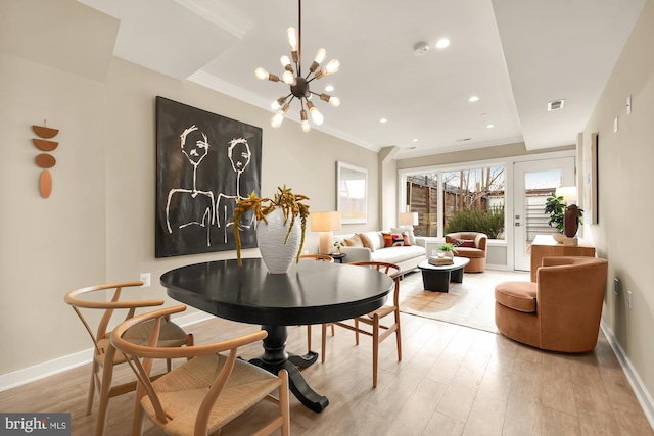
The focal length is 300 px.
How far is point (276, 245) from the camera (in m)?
1.787
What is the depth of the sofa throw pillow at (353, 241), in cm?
494.9
